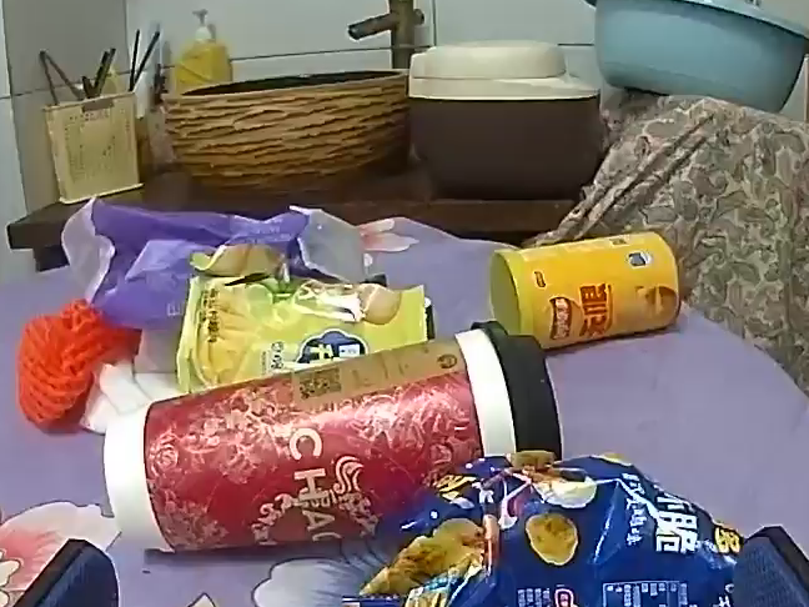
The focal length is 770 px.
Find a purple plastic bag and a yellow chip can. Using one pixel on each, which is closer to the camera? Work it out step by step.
Purple plastic bag: pixel (164, 247), depth ≈ 39.1 cm
Yellow chip can: pixel (582, 291), depth ≈ 45.8 cm
Comparison: 39.1 < 45.8
Closer: purple plastic bag
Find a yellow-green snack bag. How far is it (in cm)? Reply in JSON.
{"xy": [289, 329], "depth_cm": 37.0}
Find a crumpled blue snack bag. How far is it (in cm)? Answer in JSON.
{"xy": [551, 572], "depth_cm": 24.3}
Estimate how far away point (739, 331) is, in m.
0.923
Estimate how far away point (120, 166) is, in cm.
111.3
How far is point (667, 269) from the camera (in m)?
0.469
